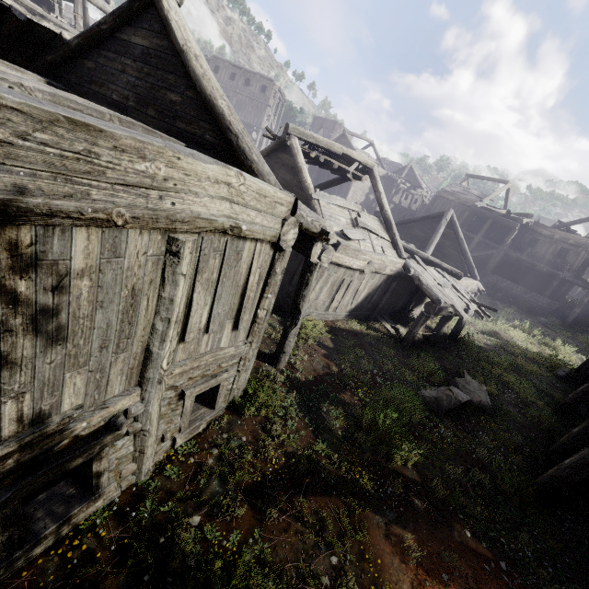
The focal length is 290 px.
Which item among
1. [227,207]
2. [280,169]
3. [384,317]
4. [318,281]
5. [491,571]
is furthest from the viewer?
[384,317]

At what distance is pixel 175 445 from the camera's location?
17.6 ft

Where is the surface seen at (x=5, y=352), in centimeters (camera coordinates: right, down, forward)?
(-235, 48, 240)

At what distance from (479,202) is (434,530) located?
3271 cm

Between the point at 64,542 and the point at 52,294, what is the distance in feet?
11.9

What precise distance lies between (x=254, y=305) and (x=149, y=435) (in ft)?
8.78

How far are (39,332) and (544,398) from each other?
58.0 ft

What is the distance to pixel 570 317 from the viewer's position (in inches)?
920

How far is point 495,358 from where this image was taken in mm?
14859

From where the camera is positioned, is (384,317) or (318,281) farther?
(384,317)

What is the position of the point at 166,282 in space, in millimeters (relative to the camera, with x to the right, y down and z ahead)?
(-1503, -145, 3447)

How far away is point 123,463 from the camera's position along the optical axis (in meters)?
4.40

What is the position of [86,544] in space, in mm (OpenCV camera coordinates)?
(-2827, 3389, 3994)

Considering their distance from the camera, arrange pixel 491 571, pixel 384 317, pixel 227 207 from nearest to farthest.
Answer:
1. pixel 227 207
2. pixel 491 571
3. pixel 384 317

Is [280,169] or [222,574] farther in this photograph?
[280,169]

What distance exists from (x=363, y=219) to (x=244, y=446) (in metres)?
9.59

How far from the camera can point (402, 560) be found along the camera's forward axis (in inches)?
209

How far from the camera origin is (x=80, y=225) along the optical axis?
2.41 metres

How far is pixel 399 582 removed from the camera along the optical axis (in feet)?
16.4

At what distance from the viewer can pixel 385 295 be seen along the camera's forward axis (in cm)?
1395

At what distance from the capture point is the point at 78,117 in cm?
215

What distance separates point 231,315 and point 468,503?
7064 mm

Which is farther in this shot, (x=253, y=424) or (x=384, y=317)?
(x=384, y=317)
